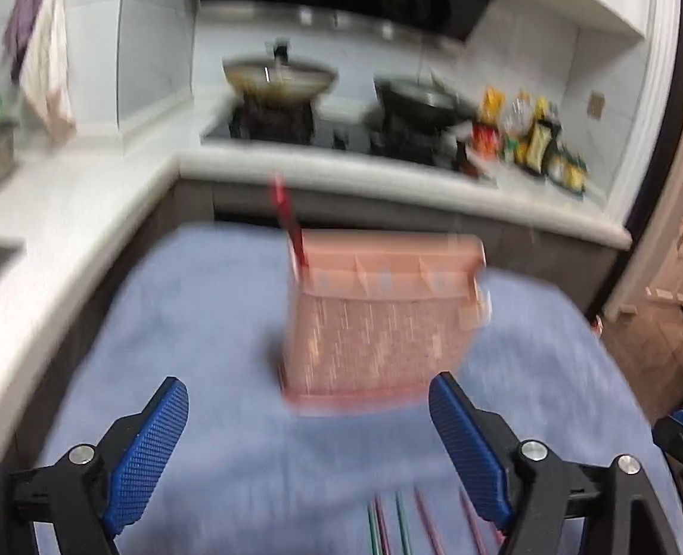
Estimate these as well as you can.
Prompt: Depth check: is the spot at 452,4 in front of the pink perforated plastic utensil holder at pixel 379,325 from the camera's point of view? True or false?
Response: False.

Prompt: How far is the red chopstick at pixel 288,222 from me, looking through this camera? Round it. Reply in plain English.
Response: Along the camera's viewing axis, the red chopstick at pixel 288,222 is 22cm out.

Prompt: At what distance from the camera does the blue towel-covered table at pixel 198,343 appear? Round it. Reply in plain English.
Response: Along the camera's viewing axis, the blue towel-covered table at pixel 198,343 is 37cm out.

